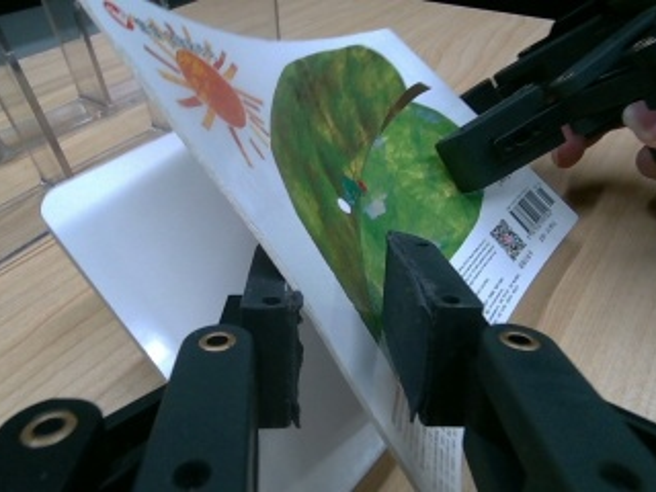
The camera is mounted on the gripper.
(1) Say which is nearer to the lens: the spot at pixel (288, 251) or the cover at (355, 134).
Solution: The spot at pixel (288, 251).
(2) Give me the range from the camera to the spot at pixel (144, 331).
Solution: 116 millimetres.
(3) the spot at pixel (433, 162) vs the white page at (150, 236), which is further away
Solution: The spot at pixel (433, 162).
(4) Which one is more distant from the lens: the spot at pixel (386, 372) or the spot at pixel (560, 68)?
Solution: The spot at pixel (560, 68).
